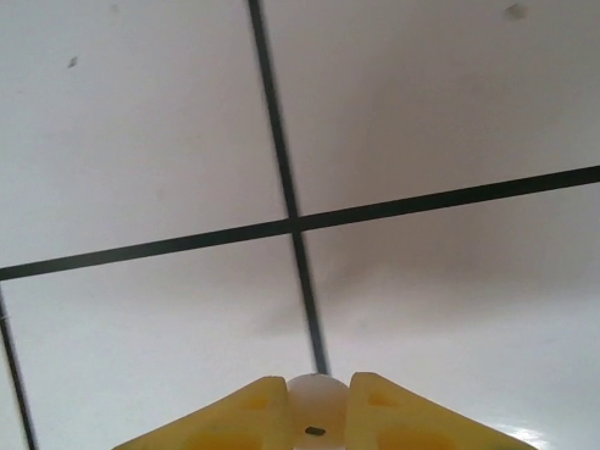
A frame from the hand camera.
**Question:** So how far is point (420, 246) from point (375, 311)? (in millimeters) A rough figure will do.
**Answer:** 21

**Question:** How far away does point (562, 73) sit from the point where this was shot? (in millimeters) A rough figure will do.
**Answer:** 113

**Question:** Nearer to camera: point (187, 377), or point (551, 200)?
**Answer:** point (551, 200)

**Question:** How far away from the viewer does point (420, 246) sit? (in millimeters) A rough figure will do.
**Answer:** 124

